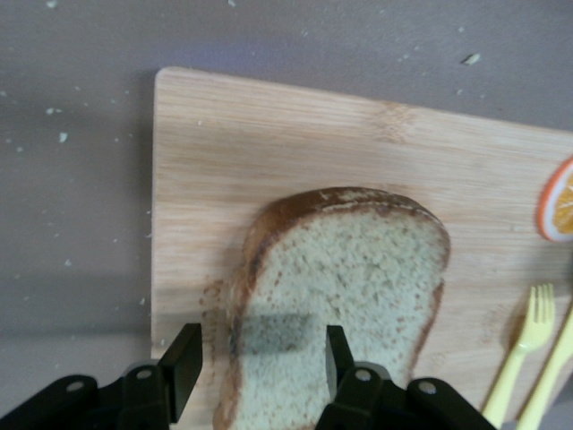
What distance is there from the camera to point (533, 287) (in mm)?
224

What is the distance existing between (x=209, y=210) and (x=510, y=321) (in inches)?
8.53

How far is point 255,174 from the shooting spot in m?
0.146

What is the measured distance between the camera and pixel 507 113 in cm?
18.5

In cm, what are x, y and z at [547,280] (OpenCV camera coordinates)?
(17.1, 4.2, 22.6)

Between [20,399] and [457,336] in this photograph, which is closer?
[20,399]

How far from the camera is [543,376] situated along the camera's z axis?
0.271 metres

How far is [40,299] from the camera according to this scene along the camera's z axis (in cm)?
15.6

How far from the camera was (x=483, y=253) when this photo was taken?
200 millimetres

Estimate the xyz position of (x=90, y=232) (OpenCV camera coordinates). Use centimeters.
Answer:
(-8.6, 0.7, 15.0)

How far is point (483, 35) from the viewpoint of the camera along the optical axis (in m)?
0.163

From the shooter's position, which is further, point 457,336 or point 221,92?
point 457,336

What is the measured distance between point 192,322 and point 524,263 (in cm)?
19.9

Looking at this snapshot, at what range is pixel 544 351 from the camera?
0.853ft

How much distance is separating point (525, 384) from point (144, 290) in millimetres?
296

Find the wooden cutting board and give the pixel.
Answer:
[269,134]

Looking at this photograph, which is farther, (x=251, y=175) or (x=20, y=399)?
(x=20, y=399)

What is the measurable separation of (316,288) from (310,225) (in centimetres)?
3.2
